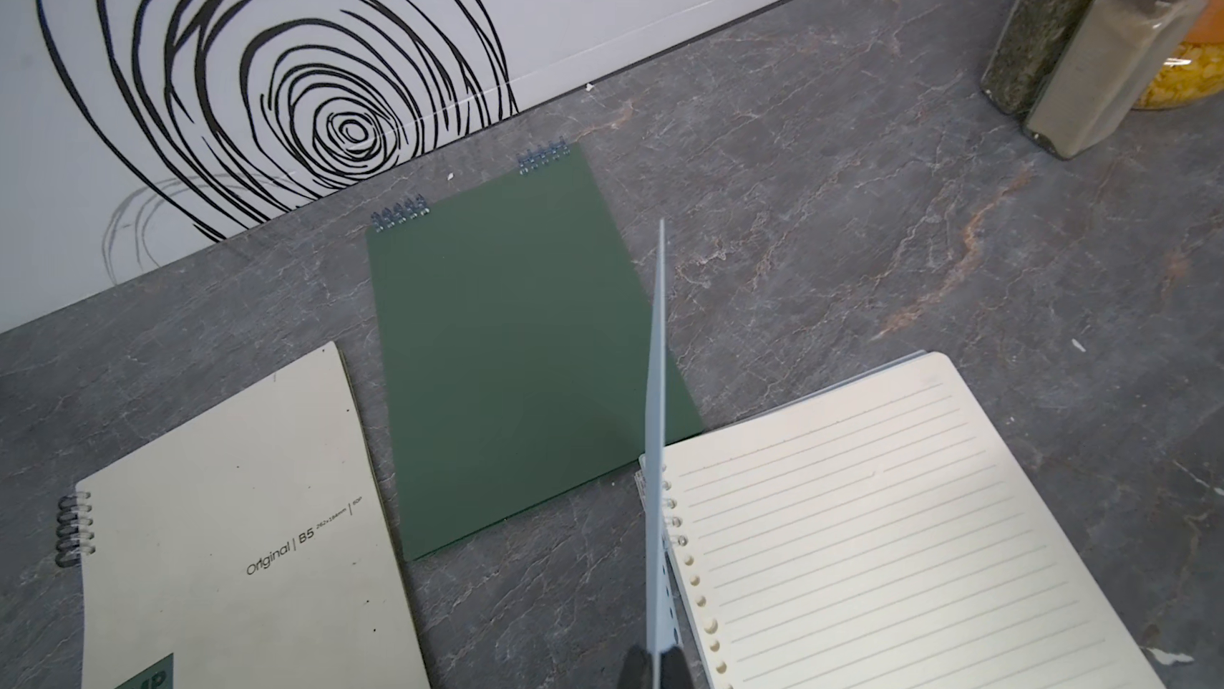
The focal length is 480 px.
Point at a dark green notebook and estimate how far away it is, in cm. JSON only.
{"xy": [512, 304], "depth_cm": 34.5}
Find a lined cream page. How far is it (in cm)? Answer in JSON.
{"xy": [927, 667], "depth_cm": 22.3}
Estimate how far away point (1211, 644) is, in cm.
21.3
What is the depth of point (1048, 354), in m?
0.279
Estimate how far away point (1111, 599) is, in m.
0.226
